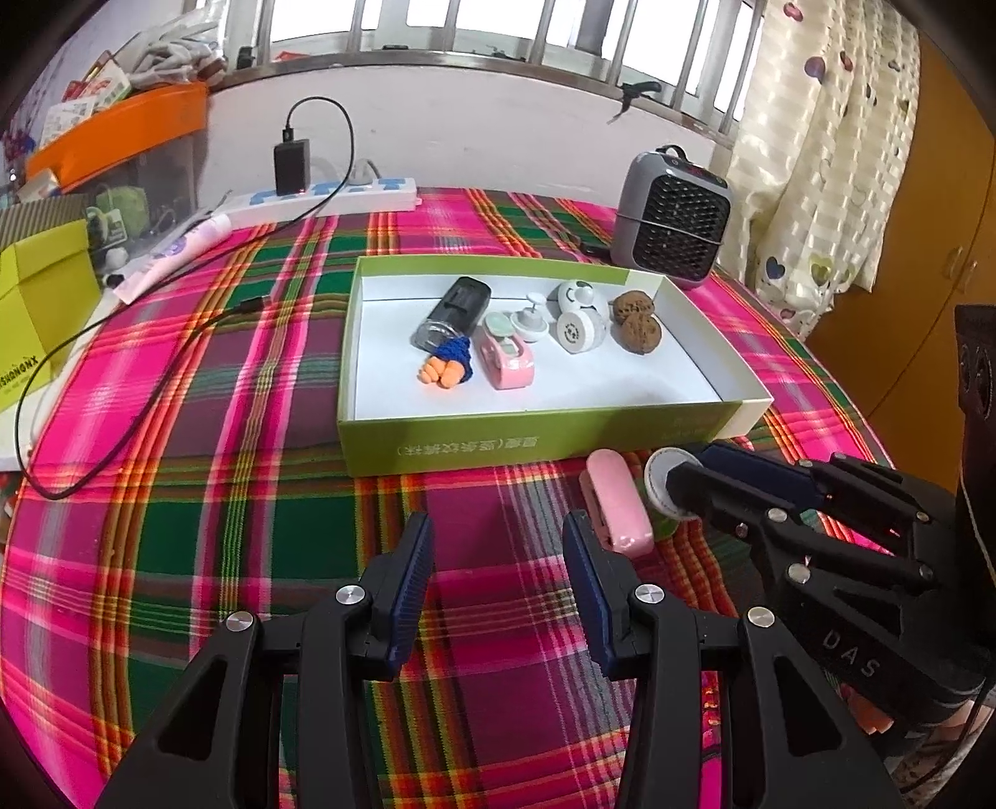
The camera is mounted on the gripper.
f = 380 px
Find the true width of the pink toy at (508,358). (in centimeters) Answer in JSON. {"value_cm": 2.7}
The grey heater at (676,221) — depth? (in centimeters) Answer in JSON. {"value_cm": 29.4}
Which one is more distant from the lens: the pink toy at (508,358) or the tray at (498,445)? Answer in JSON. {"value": "pink toy"}
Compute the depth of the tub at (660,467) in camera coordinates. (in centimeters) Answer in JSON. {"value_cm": 14.6}
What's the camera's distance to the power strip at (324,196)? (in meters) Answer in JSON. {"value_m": 0.342}
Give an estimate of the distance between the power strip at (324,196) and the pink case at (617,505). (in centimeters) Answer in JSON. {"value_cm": 42.1}
